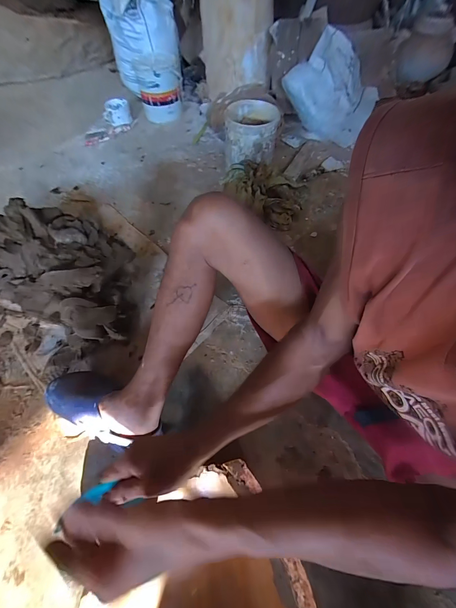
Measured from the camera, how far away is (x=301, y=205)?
34.86 inches

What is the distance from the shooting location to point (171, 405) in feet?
1.92

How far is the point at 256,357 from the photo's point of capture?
0.64 metres

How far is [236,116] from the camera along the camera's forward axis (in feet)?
3.01

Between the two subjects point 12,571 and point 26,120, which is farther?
point 26,120

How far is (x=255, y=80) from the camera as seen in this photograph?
1060 millimetres

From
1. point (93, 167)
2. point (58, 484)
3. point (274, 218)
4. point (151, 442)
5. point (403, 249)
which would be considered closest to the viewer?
point (403, 249)

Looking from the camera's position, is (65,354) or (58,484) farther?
(65,354)

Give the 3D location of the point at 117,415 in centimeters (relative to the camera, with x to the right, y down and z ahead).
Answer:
(-20.9, 21.0, 49.2)

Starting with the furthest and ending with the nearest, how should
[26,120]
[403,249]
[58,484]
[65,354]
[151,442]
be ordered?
[26,120] > [65,354] > [58,484] > [151,442] > [403,249]

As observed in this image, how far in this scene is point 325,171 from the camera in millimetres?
965

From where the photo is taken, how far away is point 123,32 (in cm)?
108.0

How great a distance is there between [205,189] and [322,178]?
0.43m

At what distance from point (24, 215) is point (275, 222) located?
0.66 m

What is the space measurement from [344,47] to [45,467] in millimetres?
1639

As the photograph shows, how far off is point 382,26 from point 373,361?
5.138 ft

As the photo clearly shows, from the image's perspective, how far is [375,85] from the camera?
43.10 inches

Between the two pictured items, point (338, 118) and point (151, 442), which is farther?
point (338, 118)

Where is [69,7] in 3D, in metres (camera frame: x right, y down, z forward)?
(-0.777, -1.454, 1.278)

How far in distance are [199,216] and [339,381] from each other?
39.5cm

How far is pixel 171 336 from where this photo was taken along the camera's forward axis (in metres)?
0.47

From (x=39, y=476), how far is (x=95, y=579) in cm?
43.0

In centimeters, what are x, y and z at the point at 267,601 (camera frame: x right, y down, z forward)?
(5.7, 43.4, 38.0)
